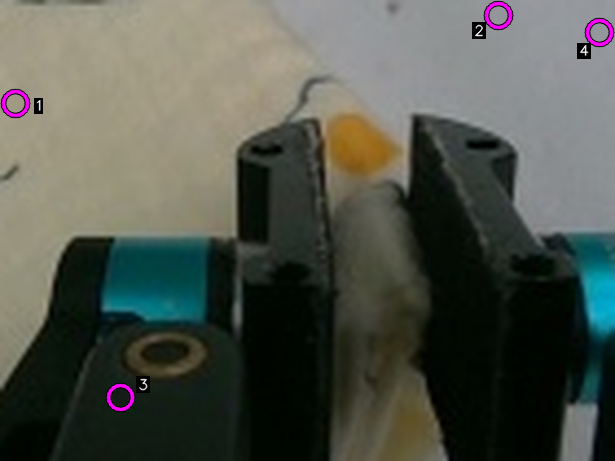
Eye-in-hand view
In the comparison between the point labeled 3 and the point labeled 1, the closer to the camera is the point labeled 3.
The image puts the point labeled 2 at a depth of 15 cm.
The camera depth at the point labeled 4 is 14 cm.
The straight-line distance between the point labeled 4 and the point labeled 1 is 9 cm.
